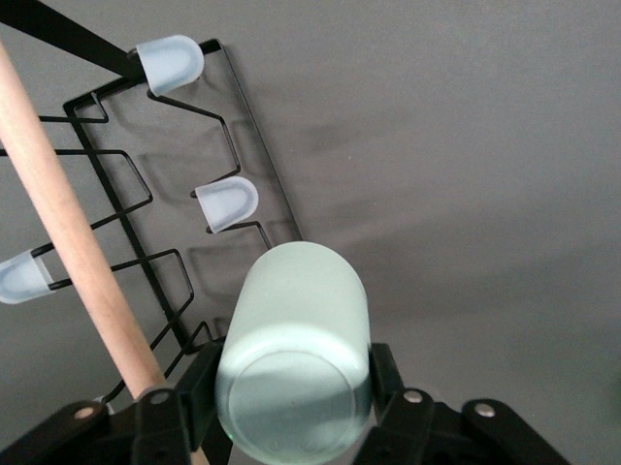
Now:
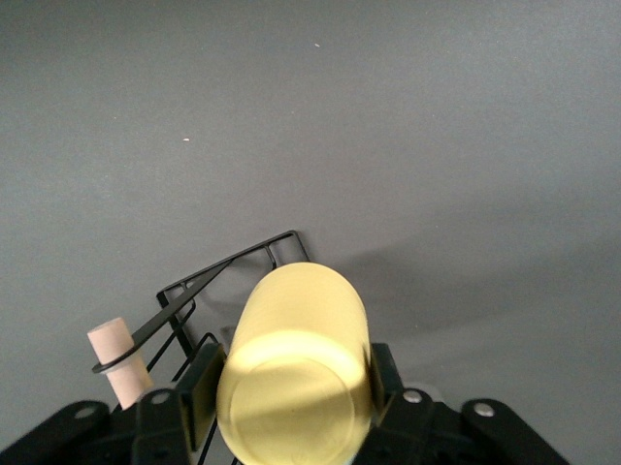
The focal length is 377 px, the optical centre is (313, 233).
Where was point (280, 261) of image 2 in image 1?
[206, 77]
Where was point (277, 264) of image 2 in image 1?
[202, 82]
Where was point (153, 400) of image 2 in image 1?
on the gripper
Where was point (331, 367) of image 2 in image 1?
moved
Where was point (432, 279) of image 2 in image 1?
[366, 107]
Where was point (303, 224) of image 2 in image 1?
[233, 34]
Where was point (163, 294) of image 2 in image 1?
[72, 108]
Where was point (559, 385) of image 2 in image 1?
[489, 228]
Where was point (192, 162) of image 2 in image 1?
out of view
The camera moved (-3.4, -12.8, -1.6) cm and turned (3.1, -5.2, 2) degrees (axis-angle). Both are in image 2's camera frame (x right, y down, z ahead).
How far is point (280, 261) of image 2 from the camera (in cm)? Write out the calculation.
Match in image 1: (206, 77)
Lens distortion: small
Without the rotation = (206, 77) rotated by (-3.1, 5.2, -2) degrees = (239, 106)
Shift in y = 106 - 261 = -155 px
Pixels from centre = 106 - 233 = -127 px
Depth = (focal length * move down - pixels from centre * move ahead) / shift = (377 * (-12.8) - (-127) * (-1.6)) / (-155) = (-4825.6 - 203.2) / (-155) = -5028.8 / (-155) = 32.4 cm
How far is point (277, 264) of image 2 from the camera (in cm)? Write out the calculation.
Match in image 1: (202, 82)
Lens distortion: small
Without the rotation = (202, 82) rotated by (-3.1, 5.2, -2) degrees = (235, 111)
Shift in y = 111 - 264 = -153 px
Pixels from centre = 111 - 233 = -122 px
Depth = (focal length * move down - pixels from centre * move ahead) / shift = (377 * (-12.8) - (-122) * (-1.6)) / (-153) = (-4825.6 - 195.2) / (-153) = -5020.8 / (-153) = 32.8 cm
